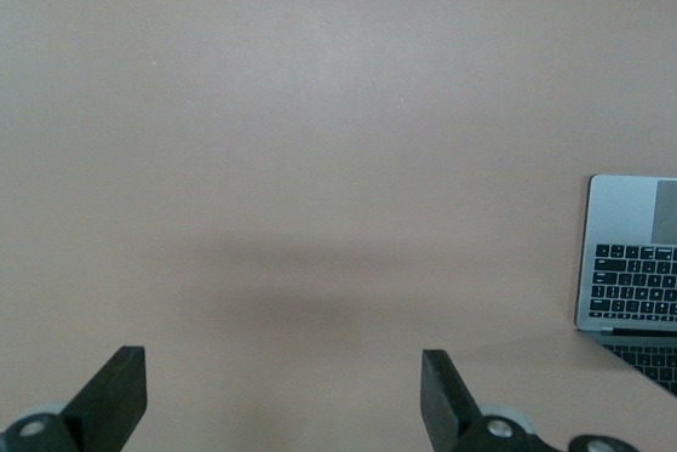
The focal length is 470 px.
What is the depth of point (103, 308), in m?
0.656
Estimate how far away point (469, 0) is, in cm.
59.5
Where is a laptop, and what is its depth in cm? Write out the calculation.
Pixel: (638, 287)
Edge pixels: (637, 176), (637, 368)
Size in pixels = 368 - 176 = 192 px
Physical size ≈ 23.9 cm
Depth = focal length × physical size / size in pixels = 470 × 23.9 / 192 = 58.5 cm
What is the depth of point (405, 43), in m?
0.603
